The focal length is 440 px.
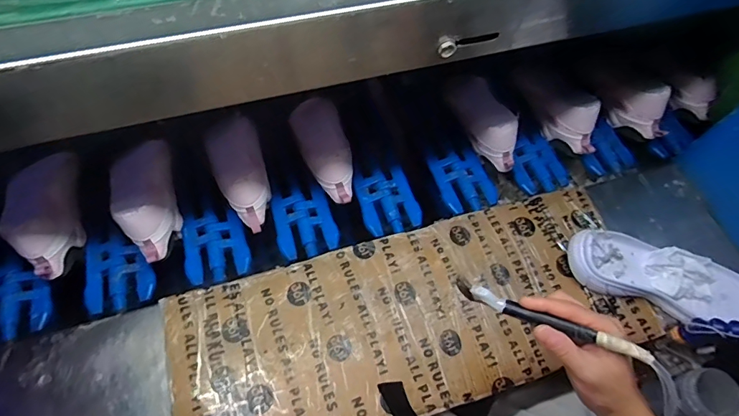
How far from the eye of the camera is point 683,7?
44.1 centimetres

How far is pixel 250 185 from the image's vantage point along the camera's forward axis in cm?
63.2

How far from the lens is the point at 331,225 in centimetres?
69.4

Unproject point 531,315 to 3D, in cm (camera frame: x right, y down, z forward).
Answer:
(15.6, 10.4, 42.1)

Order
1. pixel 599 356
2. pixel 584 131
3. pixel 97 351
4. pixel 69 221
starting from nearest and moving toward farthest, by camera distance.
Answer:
1. pixel 599 356
2. pixel 97 351
3. pixel 69 221
4. pixel 584 131

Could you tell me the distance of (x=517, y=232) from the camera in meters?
0.673

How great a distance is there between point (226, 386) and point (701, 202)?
78.5cm

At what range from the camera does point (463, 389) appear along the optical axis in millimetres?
563

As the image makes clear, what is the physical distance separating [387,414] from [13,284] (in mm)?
552

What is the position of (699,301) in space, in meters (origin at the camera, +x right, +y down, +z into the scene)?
(0.475, 0.135, 0.630)

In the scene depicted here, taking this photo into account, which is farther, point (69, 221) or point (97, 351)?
point (69, 221)

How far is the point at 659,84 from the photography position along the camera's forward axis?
743mm

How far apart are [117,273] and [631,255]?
2.437 feet

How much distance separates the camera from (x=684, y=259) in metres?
0.631

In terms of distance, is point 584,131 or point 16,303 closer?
point 16,303

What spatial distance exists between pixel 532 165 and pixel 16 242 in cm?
78.8

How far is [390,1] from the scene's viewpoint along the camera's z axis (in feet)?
1.097

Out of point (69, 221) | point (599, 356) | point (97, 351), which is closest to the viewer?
point (599, 356)

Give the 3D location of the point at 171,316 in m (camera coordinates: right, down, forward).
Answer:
(-0.258, 0.142, 0.571)

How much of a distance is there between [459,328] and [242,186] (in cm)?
36.1

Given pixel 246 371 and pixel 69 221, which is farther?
pixel 69 221

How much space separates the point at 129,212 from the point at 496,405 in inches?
21.07

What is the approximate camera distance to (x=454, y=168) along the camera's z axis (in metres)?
0.754
